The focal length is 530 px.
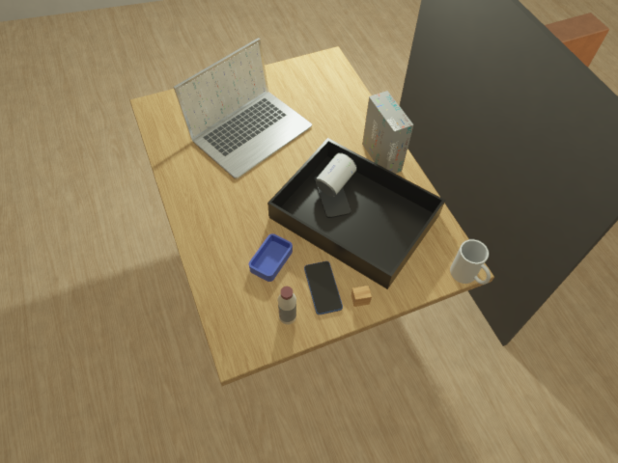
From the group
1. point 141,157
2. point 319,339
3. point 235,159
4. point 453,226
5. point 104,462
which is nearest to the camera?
point 319,339

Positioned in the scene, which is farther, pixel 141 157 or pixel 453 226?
pixel 141 157

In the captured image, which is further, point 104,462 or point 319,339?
point 104,462

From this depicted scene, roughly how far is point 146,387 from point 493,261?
4.748 feet

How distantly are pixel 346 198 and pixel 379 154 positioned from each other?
172 millimetres

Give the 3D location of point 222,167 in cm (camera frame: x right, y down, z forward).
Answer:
(-26.5, -19.7, 162.8)

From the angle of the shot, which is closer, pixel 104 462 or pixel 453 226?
pixel 453 226

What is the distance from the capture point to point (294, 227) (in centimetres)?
148.5

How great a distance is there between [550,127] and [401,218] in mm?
507

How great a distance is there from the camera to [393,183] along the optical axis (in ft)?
5.14

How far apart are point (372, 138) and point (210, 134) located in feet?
1.70

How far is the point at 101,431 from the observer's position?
1.99 meters

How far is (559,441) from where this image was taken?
1999 millimetres

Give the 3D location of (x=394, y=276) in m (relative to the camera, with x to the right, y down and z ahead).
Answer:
(0.225, 0.118, 1.397)

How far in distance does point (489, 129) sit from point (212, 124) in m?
0.93

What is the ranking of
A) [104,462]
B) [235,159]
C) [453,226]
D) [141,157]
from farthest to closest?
[141,157], [104,462], [235,159], [453,226]

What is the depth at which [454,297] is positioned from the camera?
91.40 inches

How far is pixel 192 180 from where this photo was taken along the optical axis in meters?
1.61

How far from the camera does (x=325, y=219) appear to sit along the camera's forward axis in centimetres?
153.5

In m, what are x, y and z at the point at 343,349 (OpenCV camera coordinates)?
(0.141, 0.487, 2.184)

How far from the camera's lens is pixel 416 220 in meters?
1.54

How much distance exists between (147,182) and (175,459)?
1327mm

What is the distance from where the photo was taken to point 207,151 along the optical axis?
1.66 m
